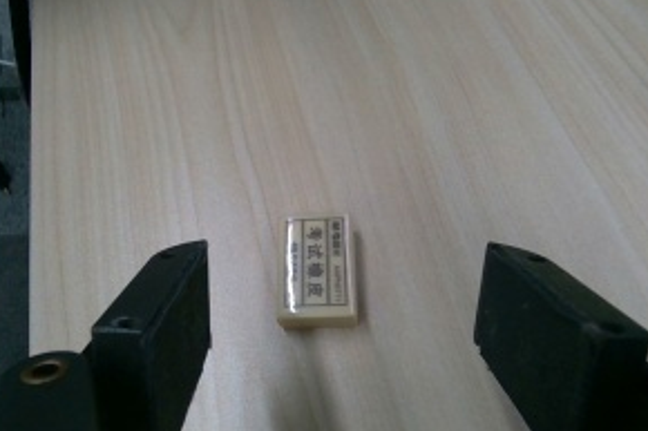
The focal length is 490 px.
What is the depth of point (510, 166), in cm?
15.9
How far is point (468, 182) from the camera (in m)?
0.159
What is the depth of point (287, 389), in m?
0.139
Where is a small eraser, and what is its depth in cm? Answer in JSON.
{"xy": [318, 278], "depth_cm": 13.8}
